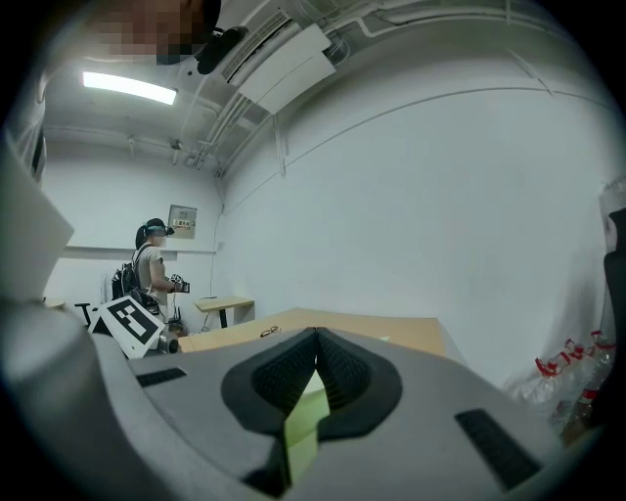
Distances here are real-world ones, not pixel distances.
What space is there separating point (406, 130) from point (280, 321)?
4.977 feet

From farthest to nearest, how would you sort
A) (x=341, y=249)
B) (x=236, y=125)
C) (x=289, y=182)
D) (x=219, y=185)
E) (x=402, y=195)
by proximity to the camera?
(x=219, y=185), (x=236, y=125), (x=289, y=182), (x=341, y=249), (x=402, y=195)

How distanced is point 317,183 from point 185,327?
2.860 m

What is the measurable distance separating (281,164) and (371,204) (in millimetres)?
1104

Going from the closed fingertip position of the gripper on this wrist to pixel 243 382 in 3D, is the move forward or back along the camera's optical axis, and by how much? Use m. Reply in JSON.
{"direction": "back", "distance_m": 0.053}

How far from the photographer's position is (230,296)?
1.911 metres

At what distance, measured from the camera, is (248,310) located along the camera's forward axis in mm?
1756

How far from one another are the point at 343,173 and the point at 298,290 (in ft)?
3.275

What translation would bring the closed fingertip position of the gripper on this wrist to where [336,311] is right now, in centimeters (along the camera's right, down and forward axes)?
(16.2, 37.3, 89.2)

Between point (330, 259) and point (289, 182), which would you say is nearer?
point (330, 259)

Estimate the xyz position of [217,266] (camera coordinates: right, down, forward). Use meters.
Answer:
(-1.729, 0.267, 2.342)

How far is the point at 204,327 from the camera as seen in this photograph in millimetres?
2017

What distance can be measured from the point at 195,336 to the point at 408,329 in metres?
1.090

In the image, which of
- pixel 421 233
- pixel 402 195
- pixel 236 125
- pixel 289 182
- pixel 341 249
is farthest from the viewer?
pixel 236 125

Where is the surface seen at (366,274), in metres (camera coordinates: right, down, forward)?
(0.321, 0.144, 0.892)

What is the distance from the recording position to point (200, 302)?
1505 millimetres

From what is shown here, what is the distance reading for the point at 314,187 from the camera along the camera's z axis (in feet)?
3.855

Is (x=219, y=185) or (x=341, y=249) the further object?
(x=219, y=185)

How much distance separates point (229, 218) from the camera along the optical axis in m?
2.263

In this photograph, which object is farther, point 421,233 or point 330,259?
point 330,259

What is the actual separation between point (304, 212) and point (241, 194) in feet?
4.690

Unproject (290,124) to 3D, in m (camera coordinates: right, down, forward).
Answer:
(-0.298, -1.573, 1.488)

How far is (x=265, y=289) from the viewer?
1527mm

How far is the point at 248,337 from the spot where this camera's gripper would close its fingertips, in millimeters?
738

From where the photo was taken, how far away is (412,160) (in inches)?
28.59

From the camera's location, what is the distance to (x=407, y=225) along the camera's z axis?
755 mm

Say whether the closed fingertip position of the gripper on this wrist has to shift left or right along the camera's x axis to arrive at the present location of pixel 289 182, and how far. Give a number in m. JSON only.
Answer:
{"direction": "left", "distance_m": 0.252}
